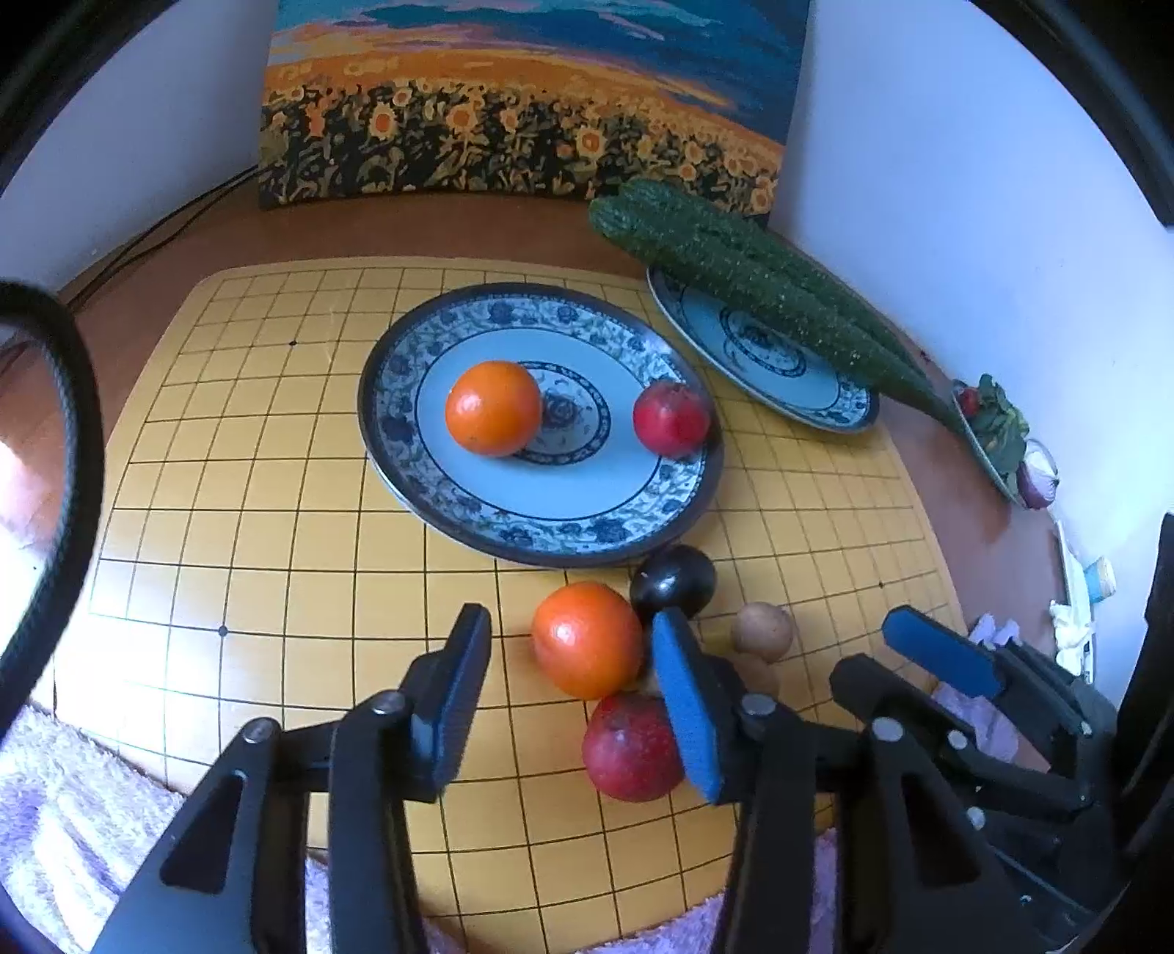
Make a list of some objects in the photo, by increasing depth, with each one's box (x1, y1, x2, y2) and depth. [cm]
1. red pomegranate: [583, 692, 684, 802], 9.9 cm
2. orange fruit: [531, 581, 643, 700], 11.4 cm
3. orange fruit: [445, 360, 542, 457], 14.2 cm
4. red pomegranate: [633, 380, 711, 459], 16.1 cm
5. blue and white plate: [358, 283, 723, 567], 16.5 cm
6. green cucumber: [590, 186, 961, 432], 21.3 cm
7. green cucumber: [620, 179, 926, 378], 24.0 cm
8. blue and white plate: [647, 268, 879, 433], 24.4 cm

